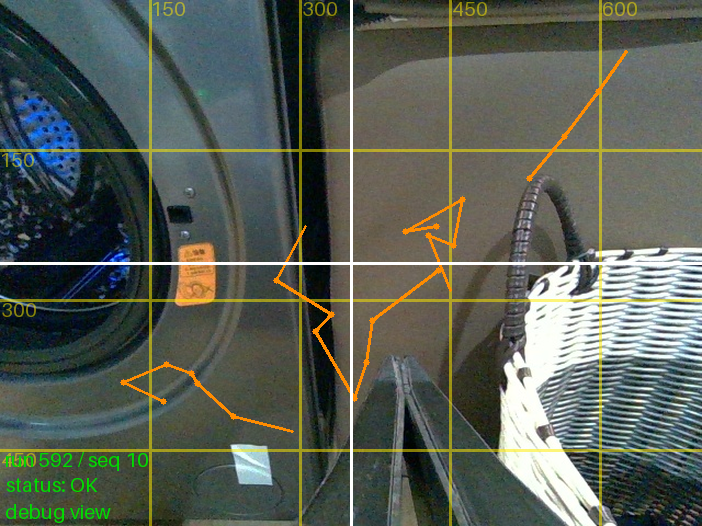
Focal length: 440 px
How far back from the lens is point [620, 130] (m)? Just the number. 0.317
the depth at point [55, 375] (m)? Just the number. 0.456
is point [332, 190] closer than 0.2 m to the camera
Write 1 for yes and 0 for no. 0
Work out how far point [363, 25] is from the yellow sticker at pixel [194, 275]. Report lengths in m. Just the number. 0.238
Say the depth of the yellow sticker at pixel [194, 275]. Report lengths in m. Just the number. 0.377
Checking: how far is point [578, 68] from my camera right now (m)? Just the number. 0.297
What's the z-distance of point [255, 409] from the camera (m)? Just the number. 0.454
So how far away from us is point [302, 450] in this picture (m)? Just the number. 0.482
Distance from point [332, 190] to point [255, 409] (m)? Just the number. 0.247
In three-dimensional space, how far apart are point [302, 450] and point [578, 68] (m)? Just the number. 0.441
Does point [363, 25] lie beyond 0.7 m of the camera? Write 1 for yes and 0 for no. 0
